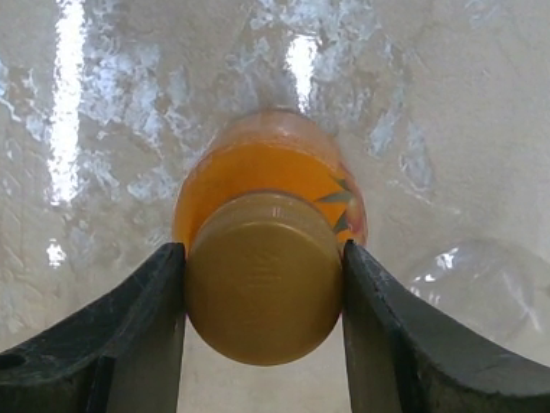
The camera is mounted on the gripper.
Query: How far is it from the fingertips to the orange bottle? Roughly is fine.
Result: Approx. 2 centimetres.
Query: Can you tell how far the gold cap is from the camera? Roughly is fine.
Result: Approx. 13 centimetres.
